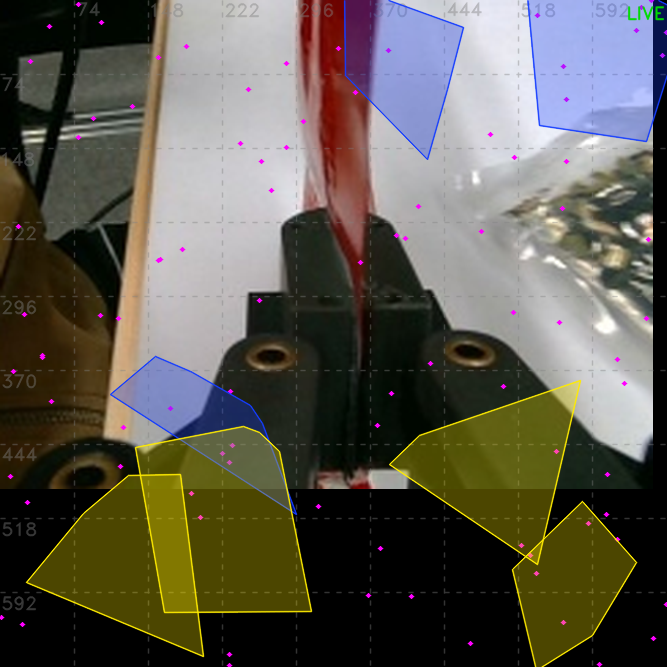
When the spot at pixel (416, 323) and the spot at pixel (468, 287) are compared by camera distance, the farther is the spot at pixel (468, 287).
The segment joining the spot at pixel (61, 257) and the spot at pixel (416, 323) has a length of 33.6 centimetres.
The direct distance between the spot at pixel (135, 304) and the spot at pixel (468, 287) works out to 15.3 centimetres.
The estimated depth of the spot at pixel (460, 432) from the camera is 6.3 centimetres.
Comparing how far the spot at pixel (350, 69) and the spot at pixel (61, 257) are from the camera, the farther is the spot at pixel (61, 257).
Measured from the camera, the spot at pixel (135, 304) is 27.8 centimetres away.
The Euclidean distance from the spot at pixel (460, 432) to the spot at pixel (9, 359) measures 24.9 centimetres.
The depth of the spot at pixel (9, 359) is 25.6 centimetres.
